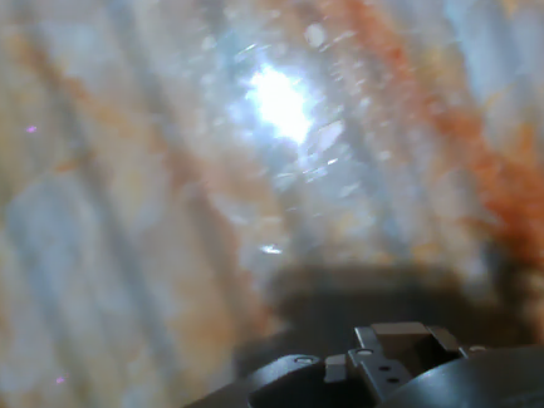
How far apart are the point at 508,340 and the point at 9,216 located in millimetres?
268

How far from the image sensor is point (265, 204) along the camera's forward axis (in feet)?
0.974

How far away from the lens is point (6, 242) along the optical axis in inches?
11.84

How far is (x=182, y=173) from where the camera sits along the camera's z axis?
0.297 m

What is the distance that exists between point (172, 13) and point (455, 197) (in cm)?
17.4

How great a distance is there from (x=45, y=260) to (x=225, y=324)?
9.8 cm

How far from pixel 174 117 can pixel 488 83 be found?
0.164 m

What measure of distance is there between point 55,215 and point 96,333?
64 mm

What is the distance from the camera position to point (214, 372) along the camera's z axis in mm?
300

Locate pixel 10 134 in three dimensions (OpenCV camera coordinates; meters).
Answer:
(-0.132, -0.035, 0.299)

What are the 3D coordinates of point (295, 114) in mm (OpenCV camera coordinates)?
(12, -46, 295)

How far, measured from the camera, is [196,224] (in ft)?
0.978

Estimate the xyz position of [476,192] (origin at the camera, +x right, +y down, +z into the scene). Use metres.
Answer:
(0.108, -0.006, 0.294)

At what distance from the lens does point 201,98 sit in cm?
29.6

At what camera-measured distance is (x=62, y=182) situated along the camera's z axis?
0.980 ft

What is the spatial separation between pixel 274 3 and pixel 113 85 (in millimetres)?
92

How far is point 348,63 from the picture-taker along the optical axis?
293 millimetres

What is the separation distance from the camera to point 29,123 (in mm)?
298
